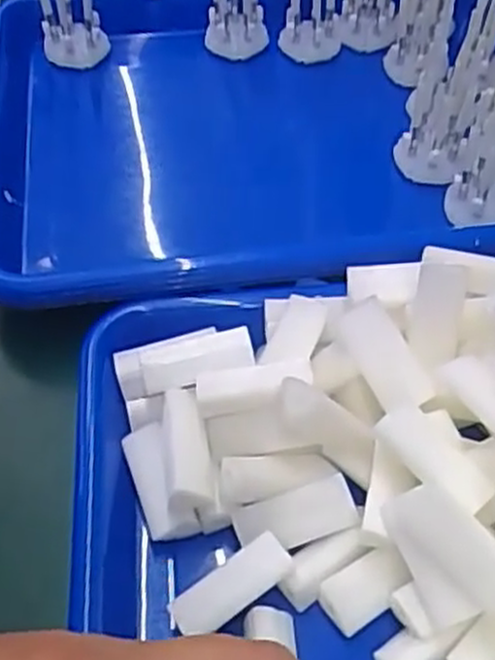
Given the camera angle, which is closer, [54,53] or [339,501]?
[339,501]

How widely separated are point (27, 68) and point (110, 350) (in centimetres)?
21.5

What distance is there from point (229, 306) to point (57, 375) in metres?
0.088

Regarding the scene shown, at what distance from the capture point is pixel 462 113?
0.402m

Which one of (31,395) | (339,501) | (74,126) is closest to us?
(339,501)

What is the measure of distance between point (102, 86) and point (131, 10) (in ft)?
0.192

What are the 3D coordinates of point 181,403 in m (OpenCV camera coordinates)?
(-0.026, 0.029, 0.307)

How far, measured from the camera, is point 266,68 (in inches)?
19.57

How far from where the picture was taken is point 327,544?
0.288 metres

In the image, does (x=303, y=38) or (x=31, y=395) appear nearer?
(x=31, y=395)

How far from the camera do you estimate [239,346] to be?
310mm

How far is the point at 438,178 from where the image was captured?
41.5 centimetres

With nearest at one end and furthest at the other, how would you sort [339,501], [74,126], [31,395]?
[339,501] → [31,395] → [74,126]

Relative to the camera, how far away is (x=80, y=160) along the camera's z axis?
43.7cm

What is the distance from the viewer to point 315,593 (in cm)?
27.8

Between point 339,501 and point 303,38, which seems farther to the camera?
point 303,38

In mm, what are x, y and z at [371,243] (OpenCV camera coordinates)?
(58, -41, 357)

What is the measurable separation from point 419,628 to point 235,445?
9.5 cm

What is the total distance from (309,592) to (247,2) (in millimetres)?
342

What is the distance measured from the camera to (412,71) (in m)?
0.462

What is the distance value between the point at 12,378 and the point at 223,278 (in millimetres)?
110

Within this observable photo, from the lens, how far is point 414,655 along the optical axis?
0.869ft

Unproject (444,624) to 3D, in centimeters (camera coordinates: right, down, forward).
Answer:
(6.7, 10.0, 26.0)
